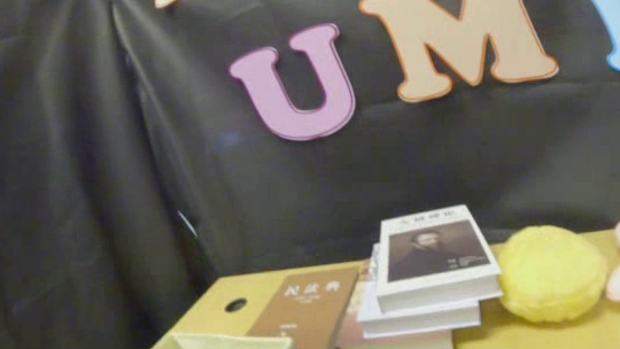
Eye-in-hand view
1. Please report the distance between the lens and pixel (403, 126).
About 84.9 centimeters
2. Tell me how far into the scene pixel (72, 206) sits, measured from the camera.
About 87.4 centimeters
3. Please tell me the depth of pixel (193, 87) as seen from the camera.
About 104.4 centimeters
